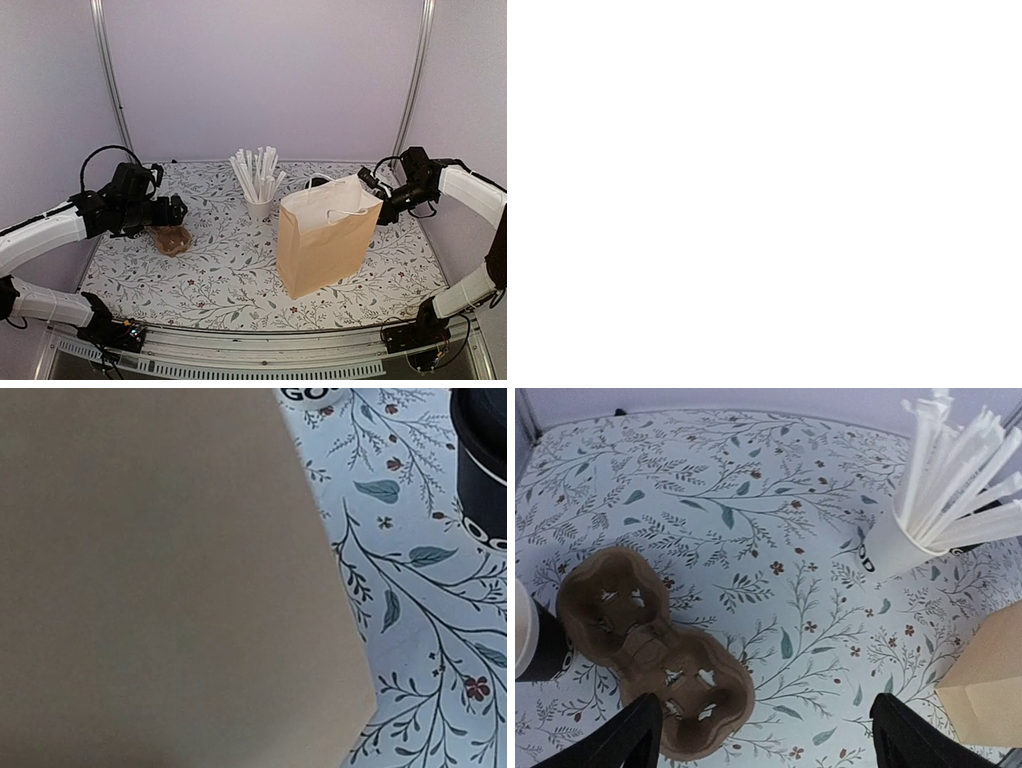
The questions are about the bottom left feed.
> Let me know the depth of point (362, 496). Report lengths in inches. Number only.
11.5
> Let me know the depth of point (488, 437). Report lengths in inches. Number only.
6.4
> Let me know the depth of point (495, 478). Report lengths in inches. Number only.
6.7
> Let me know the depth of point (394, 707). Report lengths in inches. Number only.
9.3
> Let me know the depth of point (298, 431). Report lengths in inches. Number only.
13.1
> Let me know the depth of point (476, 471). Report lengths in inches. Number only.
7.2
